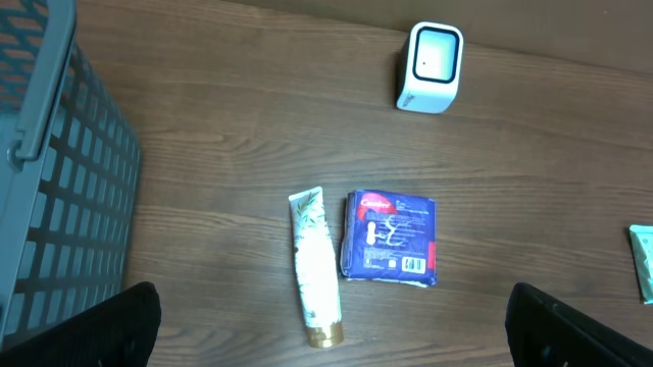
- How far is the surface at [442, 258] from where the picture was taken? Report lengths in centimetres.
- ~52.4 cm
- What's the z-distance of the surface at [305, 195] from the camera? Report lengths in centimetres.
- ~47.7 cm
- Guess how far the surface at [3, 91] is from the lens. Report lengths in centimetres.
- ~38.8 cm
- In this photo, does the surface at [635, 139] lie less than 30 cm from the point the shot was taken from? Answer yes or no.
- no
